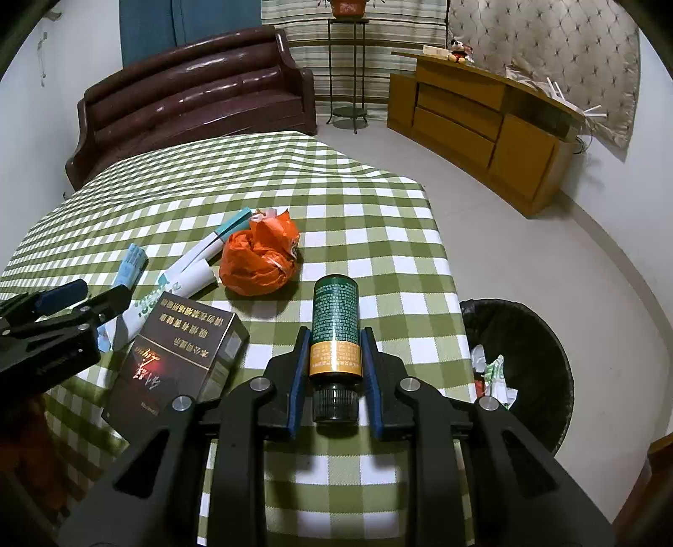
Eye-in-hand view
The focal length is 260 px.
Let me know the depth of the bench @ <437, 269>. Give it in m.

0.152 m

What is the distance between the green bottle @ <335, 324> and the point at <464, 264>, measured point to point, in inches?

37.2 in

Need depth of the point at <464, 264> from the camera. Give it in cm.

91.3 cm

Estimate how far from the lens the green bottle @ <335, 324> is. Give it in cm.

10.4 cm

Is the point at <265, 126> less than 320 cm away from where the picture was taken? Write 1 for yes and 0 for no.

1

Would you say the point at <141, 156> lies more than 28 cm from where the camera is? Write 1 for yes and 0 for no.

1

